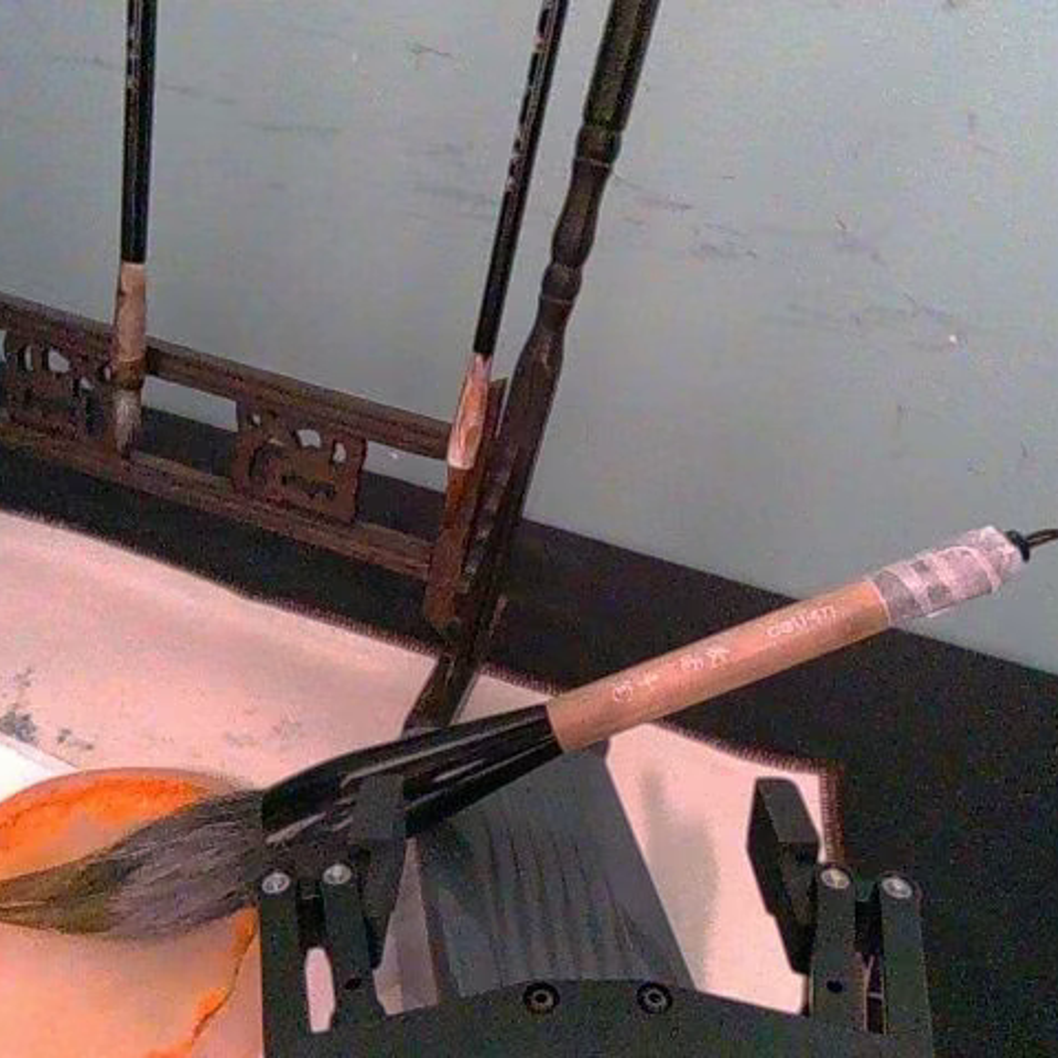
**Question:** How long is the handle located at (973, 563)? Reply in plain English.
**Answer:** 0.113 meters, roughly.

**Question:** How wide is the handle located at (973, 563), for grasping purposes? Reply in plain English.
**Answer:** 0.013 meters, roughly.

